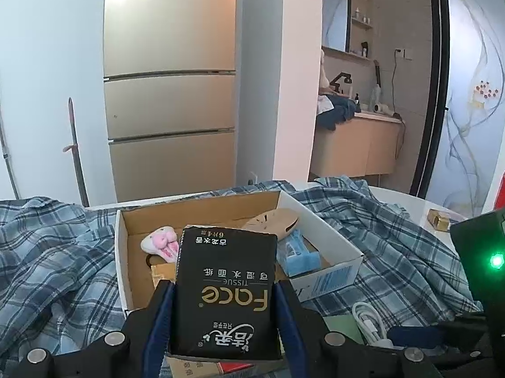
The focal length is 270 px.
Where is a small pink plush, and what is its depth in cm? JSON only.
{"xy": [161, 244], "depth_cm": 30.4}
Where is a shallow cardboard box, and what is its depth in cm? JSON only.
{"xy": [233, 211], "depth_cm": 39.6}
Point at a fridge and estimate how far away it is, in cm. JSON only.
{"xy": [156, 21], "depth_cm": 80.6}
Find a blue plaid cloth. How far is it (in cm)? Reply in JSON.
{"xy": [40, 284], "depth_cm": 22.8}
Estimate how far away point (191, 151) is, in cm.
110.1
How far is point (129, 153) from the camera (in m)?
1.012
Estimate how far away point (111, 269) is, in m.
0.291
